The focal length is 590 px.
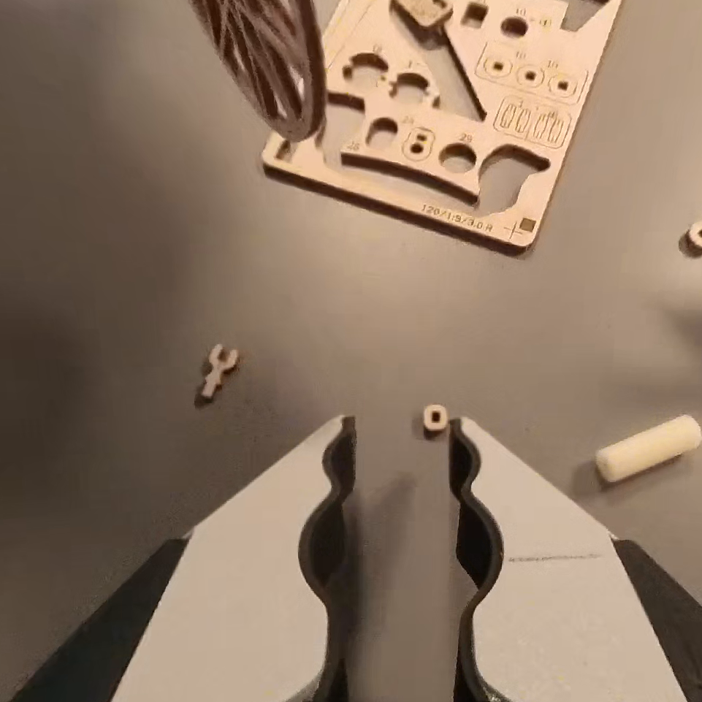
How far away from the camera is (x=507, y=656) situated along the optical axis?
67 millimetres

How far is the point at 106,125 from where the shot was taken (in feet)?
0.728

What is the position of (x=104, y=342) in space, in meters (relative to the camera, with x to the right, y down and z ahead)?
(-0.071, 0.001, 0.186)

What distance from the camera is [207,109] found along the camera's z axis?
222 mm

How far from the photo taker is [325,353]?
0.179 metres

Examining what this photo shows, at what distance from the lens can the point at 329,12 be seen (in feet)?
0.778

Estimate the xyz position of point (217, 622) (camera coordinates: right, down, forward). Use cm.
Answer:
(-1.8, 3.8, 7.6)

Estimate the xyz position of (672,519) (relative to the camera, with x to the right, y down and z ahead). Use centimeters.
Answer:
(8.8, 4.7, 14.8)

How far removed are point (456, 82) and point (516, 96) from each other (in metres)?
0.021

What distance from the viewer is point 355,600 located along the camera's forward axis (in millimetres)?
145

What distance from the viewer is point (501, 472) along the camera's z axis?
0.351ft

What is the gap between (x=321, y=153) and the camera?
0.681 ft

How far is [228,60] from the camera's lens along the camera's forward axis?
5.43 inches
